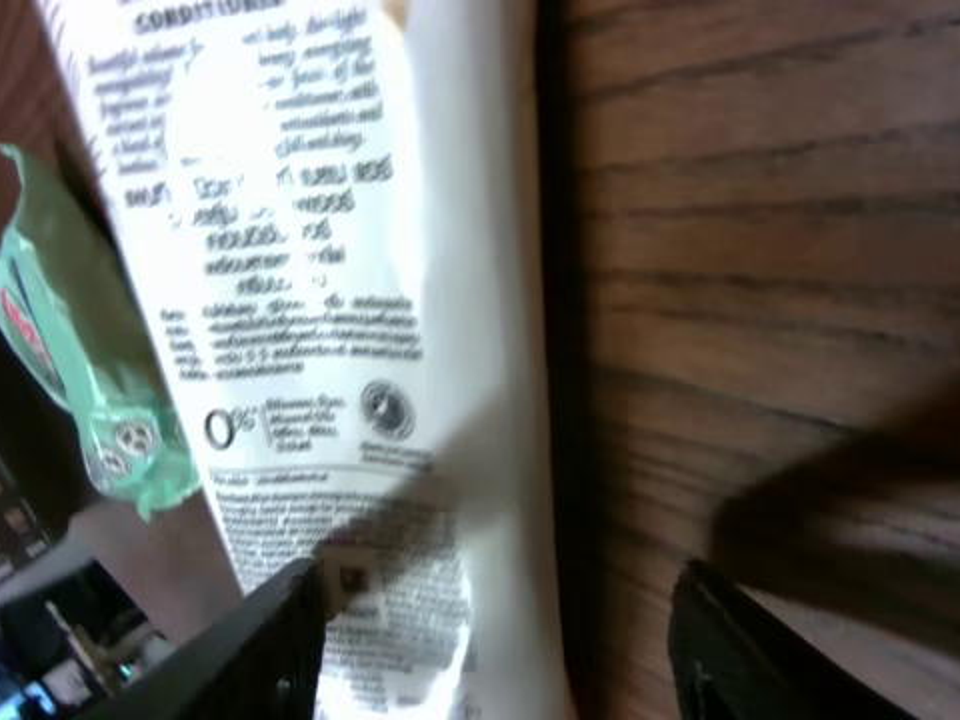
What's the left-right separation from the fingertips to the teal snack packet at (57, 297)? A rough figure will do.
left by 5 inches
Quick one: depth of the cream Pantene tube at (311, 127)? A rough figure will do.
approx. 3 inches
What is the depth gap between the gripper fingertips and the teal snack packet at (57, 297), along the approach direction only? A rough figure will do.
approx. 5 inches
gripper to the cream Pantene tube at (311, 127): go left or go right?
left
Determine, in the wrist camera frame, whether the TCP must shift up or down to point straight at the cream Pantene tube at (311, 127).
up
